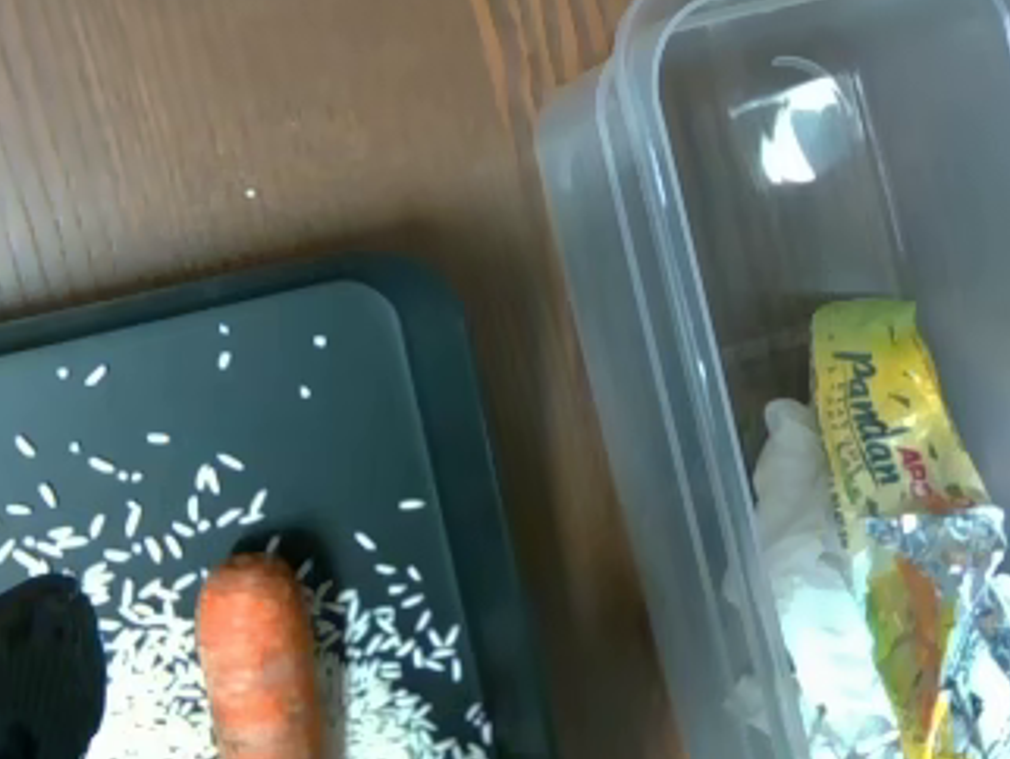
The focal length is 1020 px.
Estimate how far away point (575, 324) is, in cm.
30.6
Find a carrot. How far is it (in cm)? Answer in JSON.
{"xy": [255, 638], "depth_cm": 24.9}
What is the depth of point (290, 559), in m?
0.28
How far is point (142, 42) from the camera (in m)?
0.27
